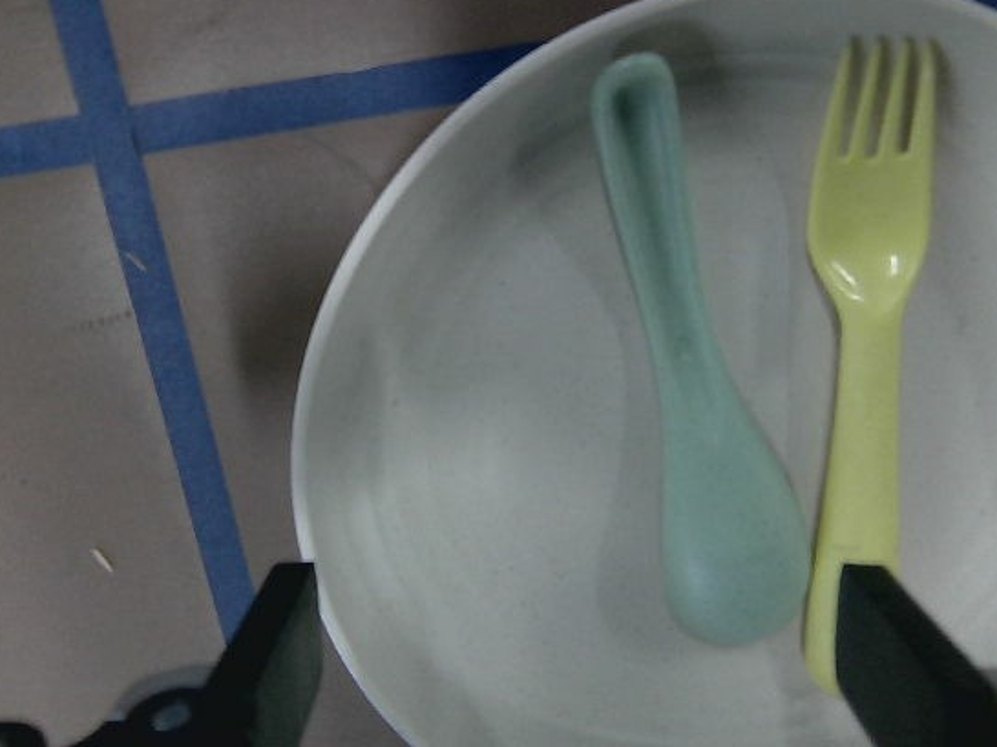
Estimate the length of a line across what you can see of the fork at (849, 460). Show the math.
True size ~ 15.8 cm
Endpoints: (832, 693), (882, 41)
Size in the image = sqrt((882 - 832)**2 + (693 - 41)**2) = 654 px
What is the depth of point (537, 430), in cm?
19.8
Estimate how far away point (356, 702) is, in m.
0.21
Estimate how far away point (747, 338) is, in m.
0.20
